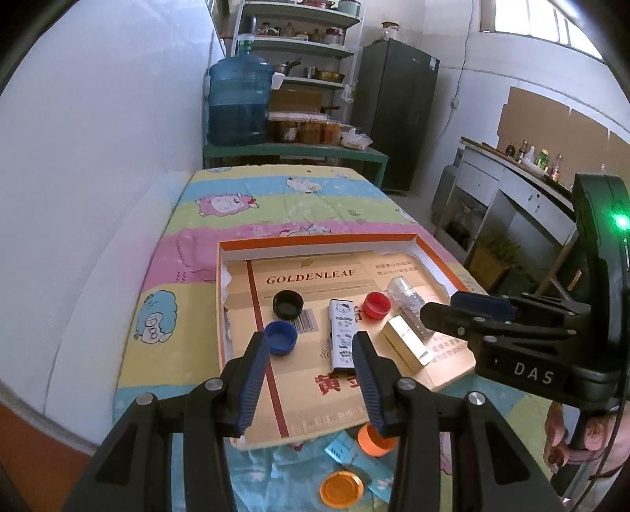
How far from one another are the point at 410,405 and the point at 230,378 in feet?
0.21

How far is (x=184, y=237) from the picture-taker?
333 millimetres

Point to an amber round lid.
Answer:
(341, 488)

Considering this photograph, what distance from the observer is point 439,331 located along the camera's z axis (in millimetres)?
145

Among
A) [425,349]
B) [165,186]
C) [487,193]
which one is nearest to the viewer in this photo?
[425,349]

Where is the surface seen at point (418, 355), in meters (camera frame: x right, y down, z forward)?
(0.101, 0.077, 0.206)

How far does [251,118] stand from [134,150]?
0.75 m

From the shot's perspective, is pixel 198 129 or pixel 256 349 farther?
pixel 198 129

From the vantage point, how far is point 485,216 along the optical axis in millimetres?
1085

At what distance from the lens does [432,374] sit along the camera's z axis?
0.21m

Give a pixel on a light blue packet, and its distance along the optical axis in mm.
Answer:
[354, 459], 138 mm

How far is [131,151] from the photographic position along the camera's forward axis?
214 millimetres

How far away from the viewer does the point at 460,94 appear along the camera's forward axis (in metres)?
1.38

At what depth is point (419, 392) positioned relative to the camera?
2.70 inches

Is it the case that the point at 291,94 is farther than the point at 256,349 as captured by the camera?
Yes

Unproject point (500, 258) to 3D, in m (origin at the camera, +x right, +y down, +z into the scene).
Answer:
(1.063, -0.091, 1.056)

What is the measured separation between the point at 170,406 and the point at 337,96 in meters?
2.37

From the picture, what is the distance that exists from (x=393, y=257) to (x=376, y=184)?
2.872 ft

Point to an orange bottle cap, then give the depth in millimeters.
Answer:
(374, 441), 140 millimeters

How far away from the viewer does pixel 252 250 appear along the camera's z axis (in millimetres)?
298
